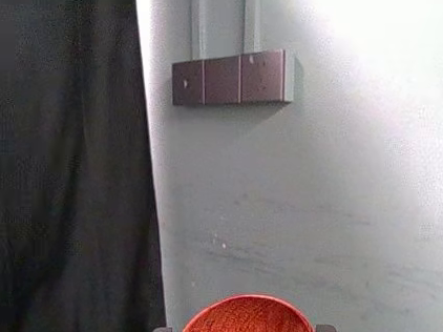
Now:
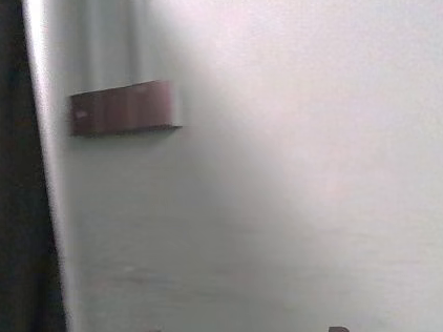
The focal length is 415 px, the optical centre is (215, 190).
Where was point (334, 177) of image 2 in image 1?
out of view
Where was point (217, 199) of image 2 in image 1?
[326, 183]
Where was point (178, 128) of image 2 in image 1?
[288, 104]
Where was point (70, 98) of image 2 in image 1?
[175, 65]
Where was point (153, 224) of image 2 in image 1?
[253, 203]
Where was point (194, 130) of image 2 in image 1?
[305, 107]
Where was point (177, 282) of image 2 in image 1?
[275, 264]
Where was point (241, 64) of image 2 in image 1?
[368, 34]
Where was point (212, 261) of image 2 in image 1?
[314, 248]
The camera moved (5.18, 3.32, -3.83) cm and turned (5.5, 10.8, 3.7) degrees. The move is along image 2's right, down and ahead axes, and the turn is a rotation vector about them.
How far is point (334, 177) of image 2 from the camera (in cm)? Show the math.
Same point in image 1: out of view, so can't triangulate
Estimated depth: about 67.6 cm
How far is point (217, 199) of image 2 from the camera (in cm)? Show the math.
Same point in image 1: (326, 183)
Lens distortion: small
With the camera's turn undone = (326, 183) rotated by (-5.5, -10.8, -3.7) degrees = (246, 218)
Shift in x = 246 - 217 = 29 px
Pixels from centre = 246 - 215 = 31 px
Depth = (focal length * move right - pixels from centre * move ahead) / shift = (415 * 5.18 - 31 * (-3.83)) / 29 = (2149.7 - (-118.73)) / 29 = 2268.43 / 29 = 78.2 cm
